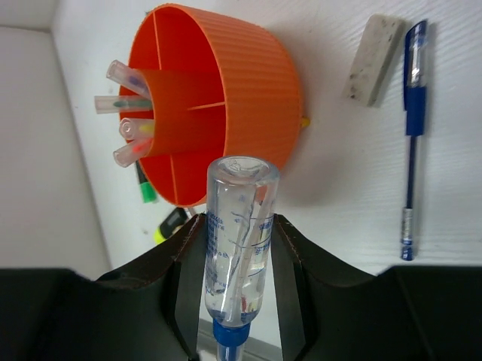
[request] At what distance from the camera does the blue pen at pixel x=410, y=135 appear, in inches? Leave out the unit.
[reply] 7
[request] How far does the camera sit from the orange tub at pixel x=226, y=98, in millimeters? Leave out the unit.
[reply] 170
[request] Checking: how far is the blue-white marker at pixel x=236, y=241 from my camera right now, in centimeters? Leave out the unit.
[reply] 13
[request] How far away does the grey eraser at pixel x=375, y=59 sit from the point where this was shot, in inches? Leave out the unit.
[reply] 7
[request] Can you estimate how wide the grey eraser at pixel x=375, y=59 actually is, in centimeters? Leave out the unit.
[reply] 2
